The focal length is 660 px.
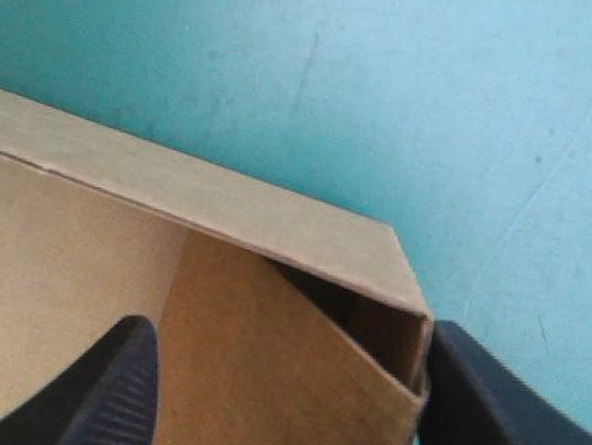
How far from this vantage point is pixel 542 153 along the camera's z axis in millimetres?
209

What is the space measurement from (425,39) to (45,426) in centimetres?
16.3

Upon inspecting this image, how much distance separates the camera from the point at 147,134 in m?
0.21

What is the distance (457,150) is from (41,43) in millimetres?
137

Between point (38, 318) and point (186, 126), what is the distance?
81mm

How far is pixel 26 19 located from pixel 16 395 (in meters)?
0.12

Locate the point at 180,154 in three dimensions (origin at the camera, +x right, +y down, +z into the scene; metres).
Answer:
(-0.037, -0.022, 0.209)

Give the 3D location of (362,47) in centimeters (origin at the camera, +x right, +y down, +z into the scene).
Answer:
(2.1, -5.4, 20.6)

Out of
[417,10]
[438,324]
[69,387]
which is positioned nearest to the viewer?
[69,387]

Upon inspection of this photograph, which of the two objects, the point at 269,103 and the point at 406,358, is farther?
the point at 269,103

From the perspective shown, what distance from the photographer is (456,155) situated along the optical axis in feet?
0.69

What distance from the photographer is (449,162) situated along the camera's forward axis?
8.31 inches

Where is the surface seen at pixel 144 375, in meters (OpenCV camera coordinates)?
(-0.025, 0.025, 0.111)

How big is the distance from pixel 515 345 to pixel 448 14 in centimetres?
10.8

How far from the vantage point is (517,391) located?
0.10 metres

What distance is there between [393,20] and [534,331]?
0.11m

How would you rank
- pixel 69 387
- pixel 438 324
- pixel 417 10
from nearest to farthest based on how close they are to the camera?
pixel 69 387
pixel 438 324
pixel 417 10

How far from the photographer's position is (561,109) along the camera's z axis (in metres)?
0.21

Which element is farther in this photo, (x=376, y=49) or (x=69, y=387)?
(x=376, y=49)

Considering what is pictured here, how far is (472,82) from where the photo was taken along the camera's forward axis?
20.7cm

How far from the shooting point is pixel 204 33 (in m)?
0.21

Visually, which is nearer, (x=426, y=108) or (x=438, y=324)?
(x=438, y=324)

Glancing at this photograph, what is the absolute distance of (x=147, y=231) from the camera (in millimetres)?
214
